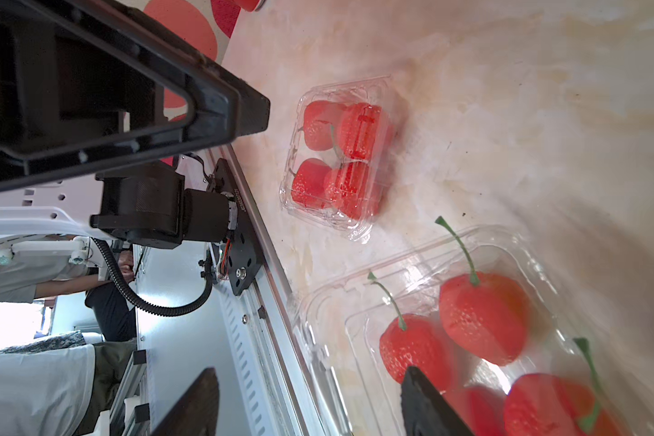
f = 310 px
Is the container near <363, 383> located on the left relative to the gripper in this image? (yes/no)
No
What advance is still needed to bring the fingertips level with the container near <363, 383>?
84 mm
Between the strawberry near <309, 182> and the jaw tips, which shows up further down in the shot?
The jaw tips
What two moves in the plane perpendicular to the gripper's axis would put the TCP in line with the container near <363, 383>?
Right: 42 mm, down: 111 mm
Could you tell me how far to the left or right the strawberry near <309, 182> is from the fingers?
Right: 3 mm
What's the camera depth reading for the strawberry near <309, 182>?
248 mm
